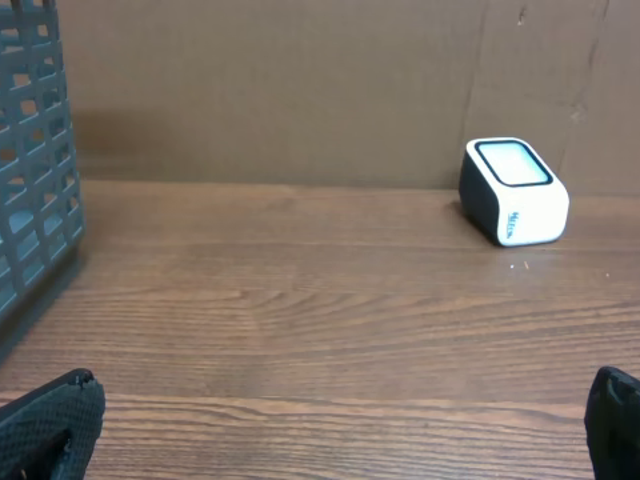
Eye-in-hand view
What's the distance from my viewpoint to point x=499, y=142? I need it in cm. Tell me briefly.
Point x=499, y=142 sits about 51.7cm away.
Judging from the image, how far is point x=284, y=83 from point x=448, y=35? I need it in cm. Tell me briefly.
Roughly 21.7cm in a straight line.
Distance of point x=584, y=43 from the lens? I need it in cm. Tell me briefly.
Point x=584, y=43 sits about 52.3cm away.
